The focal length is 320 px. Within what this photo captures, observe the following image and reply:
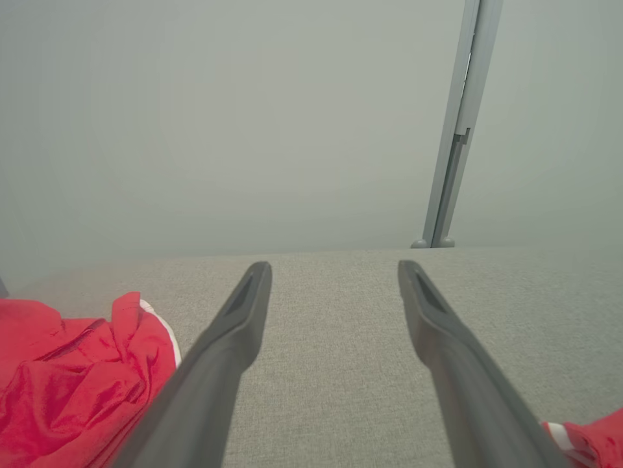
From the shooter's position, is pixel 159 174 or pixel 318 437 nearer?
pixel 318 437

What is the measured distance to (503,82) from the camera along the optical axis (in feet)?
2.007

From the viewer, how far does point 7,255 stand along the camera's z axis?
2.181 ft

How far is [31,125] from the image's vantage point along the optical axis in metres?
0.569

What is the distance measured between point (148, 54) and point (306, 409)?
1.927 ft

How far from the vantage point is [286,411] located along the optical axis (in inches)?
8.37

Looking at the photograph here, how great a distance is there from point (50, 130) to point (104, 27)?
0.198 meters

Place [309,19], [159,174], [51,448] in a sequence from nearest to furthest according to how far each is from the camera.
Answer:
1. [51,448]
2. [309,19]
3. [159,174]

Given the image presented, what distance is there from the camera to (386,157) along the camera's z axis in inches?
25.88

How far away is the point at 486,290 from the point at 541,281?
0.082 metres

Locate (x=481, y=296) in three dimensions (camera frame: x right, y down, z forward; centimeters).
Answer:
(18.2, 6.8, 32.5)

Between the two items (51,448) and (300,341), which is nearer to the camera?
(51,448)

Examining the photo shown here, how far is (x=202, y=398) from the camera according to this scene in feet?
0.201

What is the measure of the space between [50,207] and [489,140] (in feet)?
2.914

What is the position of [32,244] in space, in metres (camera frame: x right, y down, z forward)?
(-0.551, 0.020, 0.660)

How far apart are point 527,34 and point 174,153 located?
2.307 ft

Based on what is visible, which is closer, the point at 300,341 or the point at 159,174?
the point at 300,341

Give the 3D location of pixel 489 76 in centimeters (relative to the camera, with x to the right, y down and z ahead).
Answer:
(35.1, -31.2, 60.7)

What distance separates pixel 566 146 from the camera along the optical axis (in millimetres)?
675

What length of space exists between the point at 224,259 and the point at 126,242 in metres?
0.360

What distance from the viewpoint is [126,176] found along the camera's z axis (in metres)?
0.624

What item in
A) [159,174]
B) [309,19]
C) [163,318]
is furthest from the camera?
[159,174]

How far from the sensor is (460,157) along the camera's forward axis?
2.210 ft
